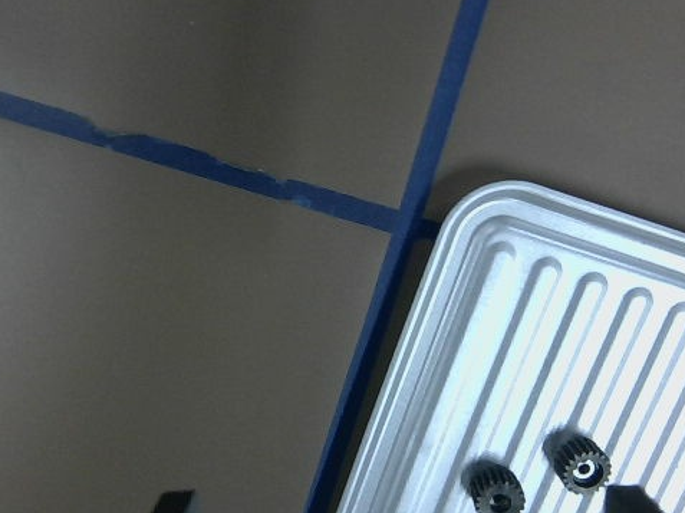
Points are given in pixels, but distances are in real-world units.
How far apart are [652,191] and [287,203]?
0.149m

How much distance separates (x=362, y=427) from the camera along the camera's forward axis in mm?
294

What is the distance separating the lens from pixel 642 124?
267mm

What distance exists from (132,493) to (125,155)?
0.151 m

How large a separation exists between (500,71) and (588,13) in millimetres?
40

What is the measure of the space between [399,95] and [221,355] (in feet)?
0.434

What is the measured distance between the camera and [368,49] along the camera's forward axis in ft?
0.862

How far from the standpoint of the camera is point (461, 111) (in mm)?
267

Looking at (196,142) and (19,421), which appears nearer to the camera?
(196,142)

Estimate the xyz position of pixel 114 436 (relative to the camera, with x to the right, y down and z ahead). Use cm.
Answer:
(-10.1, 8.0, 29.6)

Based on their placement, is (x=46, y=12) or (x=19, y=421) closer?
(x=46, y=12)

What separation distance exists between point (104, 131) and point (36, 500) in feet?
0.559

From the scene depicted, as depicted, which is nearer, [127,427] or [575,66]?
[575,66]

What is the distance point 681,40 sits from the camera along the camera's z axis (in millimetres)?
261

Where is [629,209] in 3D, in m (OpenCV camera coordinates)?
(0.118, -0.020, 0.274)

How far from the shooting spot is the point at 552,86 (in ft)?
0.870

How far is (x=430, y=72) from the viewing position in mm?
264

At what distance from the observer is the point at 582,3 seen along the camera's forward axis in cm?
25.9

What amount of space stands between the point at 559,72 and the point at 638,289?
95mm

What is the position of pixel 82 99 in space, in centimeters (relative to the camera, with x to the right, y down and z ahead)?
(-10.4, -6.3, 26.8)

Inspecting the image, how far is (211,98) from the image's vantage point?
26.7 centimetres
